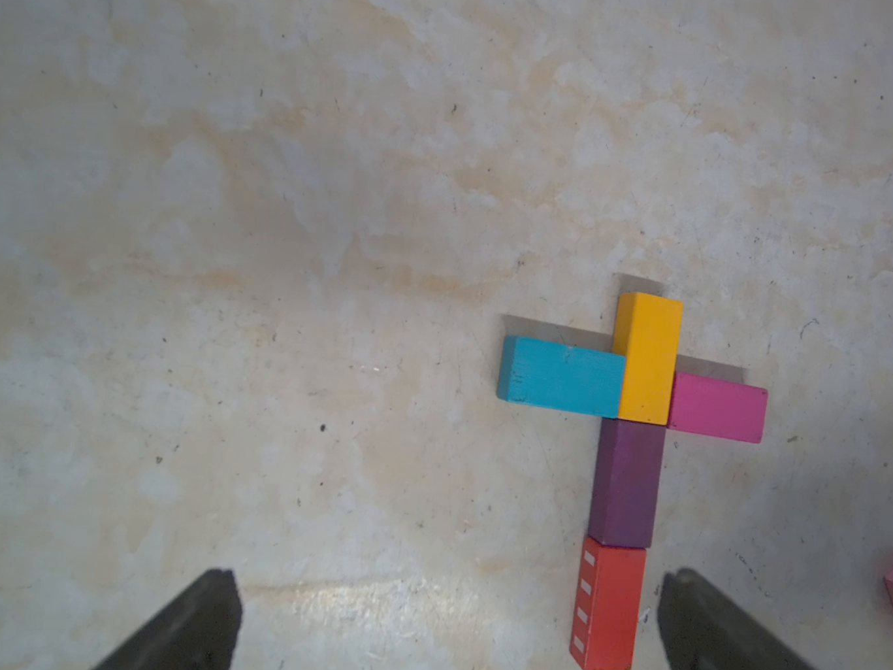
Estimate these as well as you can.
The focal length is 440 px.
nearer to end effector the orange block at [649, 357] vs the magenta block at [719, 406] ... The orange block
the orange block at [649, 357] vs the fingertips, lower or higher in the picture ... Higher
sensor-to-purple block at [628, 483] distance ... 22 centimeters
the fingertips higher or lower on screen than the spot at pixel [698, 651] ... Higher
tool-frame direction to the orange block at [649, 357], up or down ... Down
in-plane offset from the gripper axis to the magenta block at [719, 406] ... 15 centimeters to the right, 5 centimeters down
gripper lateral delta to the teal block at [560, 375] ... 6 centimeters to the right
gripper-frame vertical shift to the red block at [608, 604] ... 12 centimeters down
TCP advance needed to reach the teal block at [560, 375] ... 11 centimeters
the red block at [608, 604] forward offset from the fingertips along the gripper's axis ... 7 centimeters
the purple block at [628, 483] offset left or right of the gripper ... 10 centimeters to the right
